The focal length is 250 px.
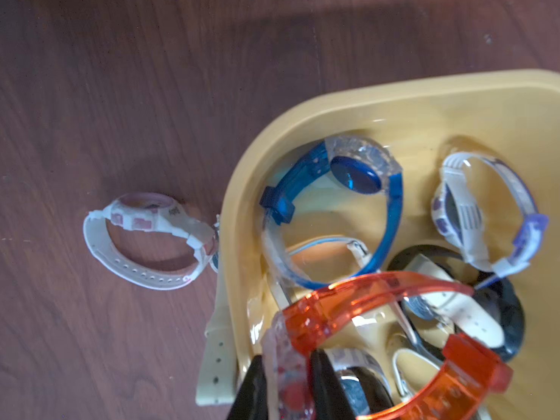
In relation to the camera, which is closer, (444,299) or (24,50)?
(444,299)

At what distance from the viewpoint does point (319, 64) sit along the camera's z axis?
0.153 m

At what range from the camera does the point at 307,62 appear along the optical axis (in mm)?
153

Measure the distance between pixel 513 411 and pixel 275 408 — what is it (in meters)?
0.178

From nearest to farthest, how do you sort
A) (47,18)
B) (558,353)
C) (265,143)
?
(265,143)
(558,353)
(47,18)

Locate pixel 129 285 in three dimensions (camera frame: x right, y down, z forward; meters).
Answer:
(-0.100, 0.048, 0.174)

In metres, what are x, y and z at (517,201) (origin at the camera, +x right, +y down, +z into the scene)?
(0.121, -0.004, 0.124)

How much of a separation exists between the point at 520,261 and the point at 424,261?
0.145 feet

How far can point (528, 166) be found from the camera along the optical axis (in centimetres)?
12.3

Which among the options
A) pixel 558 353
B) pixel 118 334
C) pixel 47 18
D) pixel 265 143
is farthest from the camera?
pixel 118 334

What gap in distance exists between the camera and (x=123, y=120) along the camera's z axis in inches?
6.19

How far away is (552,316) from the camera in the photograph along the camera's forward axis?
126mm

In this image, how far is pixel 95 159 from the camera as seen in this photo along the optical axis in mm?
161

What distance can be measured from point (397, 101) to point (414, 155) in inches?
2.99

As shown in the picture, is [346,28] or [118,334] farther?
[118,334]

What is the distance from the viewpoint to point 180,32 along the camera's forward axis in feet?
0.493

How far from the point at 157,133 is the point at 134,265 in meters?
0.080

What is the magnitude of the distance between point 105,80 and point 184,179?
0.221ft

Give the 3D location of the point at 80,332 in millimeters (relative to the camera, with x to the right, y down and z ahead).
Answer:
(-136, 79, 179)

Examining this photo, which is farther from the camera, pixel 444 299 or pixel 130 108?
pixel 130 108

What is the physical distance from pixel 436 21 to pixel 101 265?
9.99 inches

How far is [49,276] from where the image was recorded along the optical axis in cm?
17.3

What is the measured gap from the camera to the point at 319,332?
8.6cm
